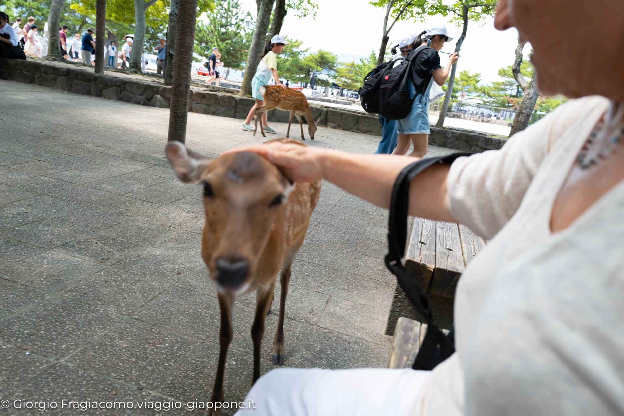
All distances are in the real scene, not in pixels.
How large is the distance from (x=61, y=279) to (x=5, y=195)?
1863 mm

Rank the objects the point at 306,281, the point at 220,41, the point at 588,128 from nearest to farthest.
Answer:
the point at 588,128
the point at 306,281
the point at 220,41

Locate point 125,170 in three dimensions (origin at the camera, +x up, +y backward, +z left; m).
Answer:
(0.52, -5.84, 2.56)

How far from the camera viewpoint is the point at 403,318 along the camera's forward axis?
2.37 metres

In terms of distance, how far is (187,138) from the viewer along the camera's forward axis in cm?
841

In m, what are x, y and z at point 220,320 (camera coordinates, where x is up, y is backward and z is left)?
(-0.71, -2.68, 0.58)

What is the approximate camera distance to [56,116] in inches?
334

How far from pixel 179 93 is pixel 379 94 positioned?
2.99 m

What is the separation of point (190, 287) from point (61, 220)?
5.46 ft

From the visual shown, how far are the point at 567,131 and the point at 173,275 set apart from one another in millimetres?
3039

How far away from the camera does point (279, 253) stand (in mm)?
2312

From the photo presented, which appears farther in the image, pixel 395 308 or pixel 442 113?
pixel 442 113

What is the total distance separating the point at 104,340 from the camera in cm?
260

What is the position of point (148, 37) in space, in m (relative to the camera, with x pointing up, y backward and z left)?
(22.86, -57.00, 22.01)

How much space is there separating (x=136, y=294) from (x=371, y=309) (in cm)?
181

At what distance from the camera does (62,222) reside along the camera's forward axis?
13.1 ft

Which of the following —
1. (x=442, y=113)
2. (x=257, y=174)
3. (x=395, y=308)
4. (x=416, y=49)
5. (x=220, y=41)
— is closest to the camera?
(x=257, y=174)

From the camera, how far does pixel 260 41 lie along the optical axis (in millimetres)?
13312

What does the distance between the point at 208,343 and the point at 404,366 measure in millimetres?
1376

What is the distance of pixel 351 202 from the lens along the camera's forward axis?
6273 mm

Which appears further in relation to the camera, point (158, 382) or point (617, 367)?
point (158, 382)

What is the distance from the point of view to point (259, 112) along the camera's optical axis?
33.8ft

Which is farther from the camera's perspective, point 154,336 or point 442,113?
point 442,113
